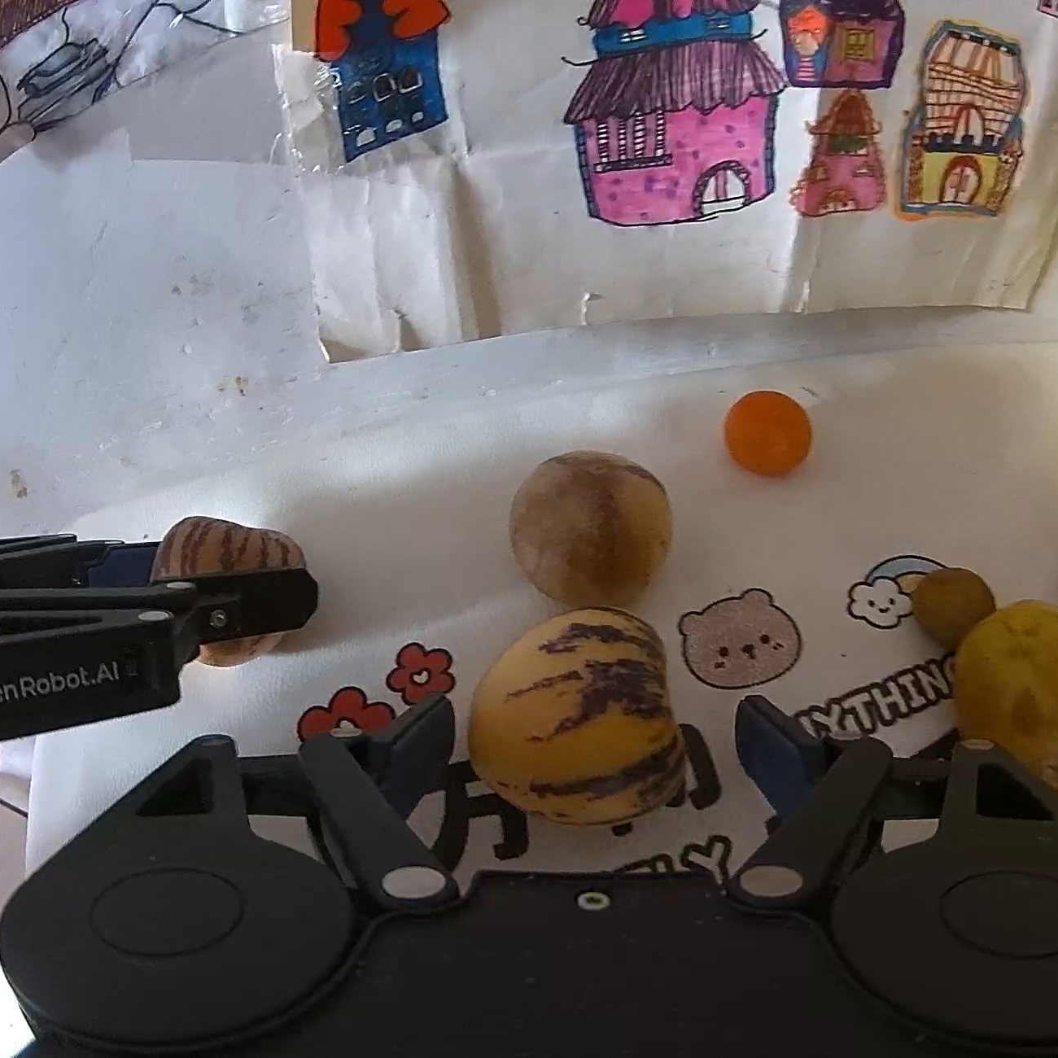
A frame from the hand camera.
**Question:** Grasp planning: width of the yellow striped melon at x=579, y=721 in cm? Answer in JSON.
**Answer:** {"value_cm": 4.6}

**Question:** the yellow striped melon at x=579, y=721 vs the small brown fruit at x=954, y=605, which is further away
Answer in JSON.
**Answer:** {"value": "small brown fruit"}

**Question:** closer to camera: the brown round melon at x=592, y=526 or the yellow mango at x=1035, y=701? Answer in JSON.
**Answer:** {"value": "yellow mango"}

